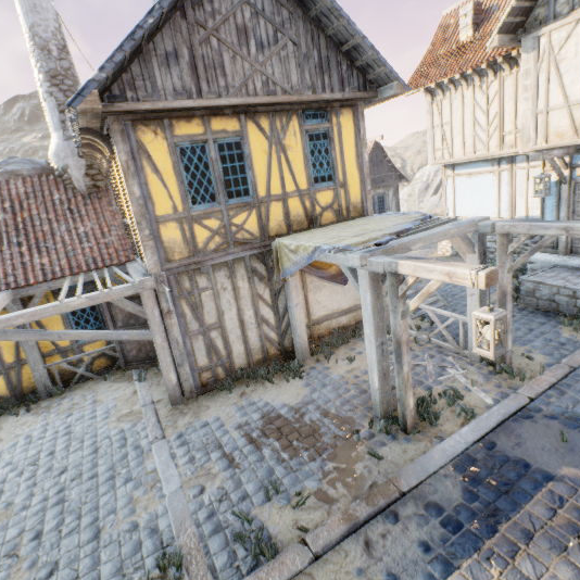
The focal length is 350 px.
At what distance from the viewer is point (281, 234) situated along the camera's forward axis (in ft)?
26.7

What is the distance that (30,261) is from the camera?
27.4ft

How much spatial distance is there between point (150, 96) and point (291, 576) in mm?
7371

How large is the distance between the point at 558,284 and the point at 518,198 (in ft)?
16.3

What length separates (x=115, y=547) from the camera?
4.72 m

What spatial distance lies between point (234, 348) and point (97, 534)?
404 cm

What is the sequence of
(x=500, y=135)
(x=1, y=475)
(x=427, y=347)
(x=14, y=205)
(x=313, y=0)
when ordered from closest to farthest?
(x=1, y=475), (x=313, y=0), (x=427, y=347), (x=14, y=205), (x=500, y=135)

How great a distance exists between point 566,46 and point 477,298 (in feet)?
23.5

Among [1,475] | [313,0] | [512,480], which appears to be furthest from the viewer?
[313,0]

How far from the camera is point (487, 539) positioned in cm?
418

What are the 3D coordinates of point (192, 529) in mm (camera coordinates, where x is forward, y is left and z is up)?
(4802, 1323, -3229)

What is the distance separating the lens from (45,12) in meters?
8.82

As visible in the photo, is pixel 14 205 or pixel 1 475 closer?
pixel 1 475

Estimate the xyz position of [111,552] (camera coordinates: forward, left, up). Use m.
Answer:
(4.67, 2.37, -3.45)

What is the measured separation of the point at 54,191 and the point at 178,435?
769 cm

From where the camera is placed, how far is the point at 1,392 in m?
8.56

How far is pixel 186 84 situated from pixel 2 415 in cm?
876

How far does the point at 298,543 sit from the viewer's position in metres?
4.37

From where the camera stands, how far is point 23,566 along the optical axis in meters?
4.65

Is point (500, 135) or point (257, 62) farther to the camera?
point (500, 135)

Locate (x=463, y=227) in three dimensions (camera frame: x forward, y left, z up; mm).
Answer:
(6416, -3167, 1159)

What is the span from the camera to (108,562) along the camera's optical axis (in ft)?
14.9

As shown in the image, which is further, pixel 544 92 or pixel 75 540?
pixel 544 92
